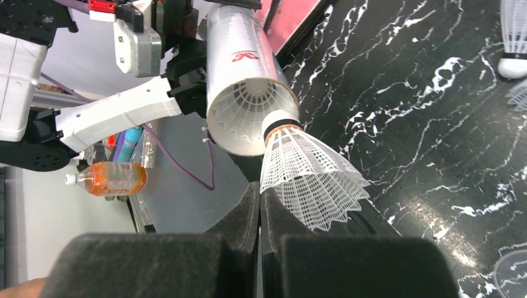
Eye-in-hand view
Does moving the orange bottle at pixel (109,179) a short way to the left in the image take it farther from the white shuttlecock?
Answer:
Yes.
With the gripper at the image centre, which of its sides is less likely to bump the orange bottle at pixel (109,179), left or right?
Answer:
Right.
Moving straight from the camera at a steady speed, which of the orange bottle at pixel (109,179) or the white shuttlecock would be reached sooner?
Answer:
The white shuttlecock.
Dragging both straight at the camera, does the white shuttlecock reach it before the orange bottle at pixel (109,179)?
Answer:
Yes.
